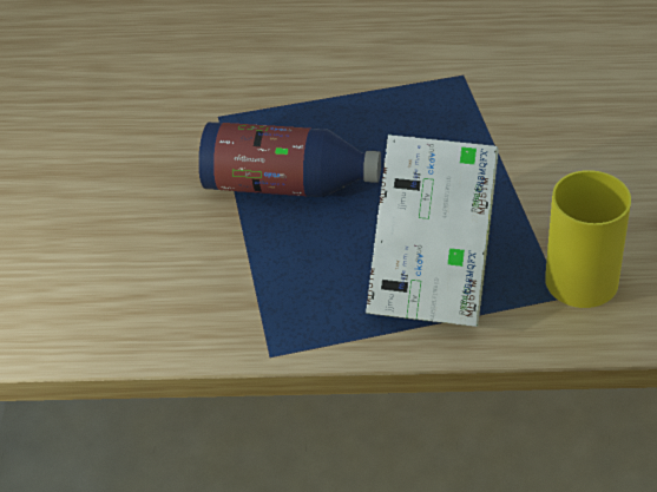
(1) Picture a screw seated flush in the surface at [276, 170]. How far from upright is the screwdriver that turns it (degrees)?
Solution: ~64 deg
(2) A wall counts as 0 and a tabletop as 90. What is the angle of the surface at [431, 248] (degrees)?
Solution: ~50 deg
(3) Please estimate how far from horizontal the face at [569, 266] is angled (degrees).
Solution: ~90 deg
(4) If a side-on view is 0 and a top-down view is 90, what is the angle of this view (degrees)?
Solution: ~46 deg
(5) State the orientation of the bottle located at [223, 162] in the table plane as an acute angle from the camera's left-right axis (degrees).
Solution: ~9 deg
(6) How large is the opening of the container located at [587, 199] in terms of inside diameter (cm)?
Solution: ~6 cm
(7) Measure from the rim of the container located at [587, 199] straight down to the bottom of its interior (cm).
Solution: ~10 cm
